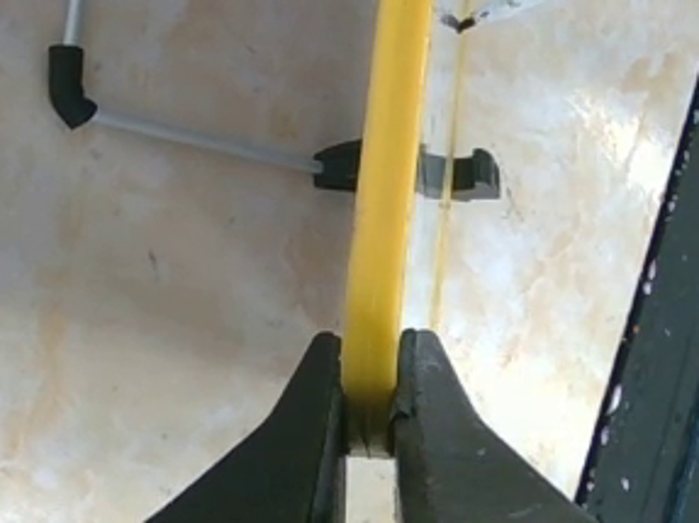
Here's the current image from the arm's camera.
Operator: Give the depth of the point at column 37, row 499 relative to the camera. Give it in metres. Just the number.
Robot: 0.323
Operator: Depth check: which is nearer the camera, the point at column 651, row 190 or the point at column 147, row 366?
Robot: point at column 147, row 366
Operator: I want to know how far the point at column 315, row 152 is from the point at column 271, row 57. Give it in metres. Just the number.
Robot: 0.039
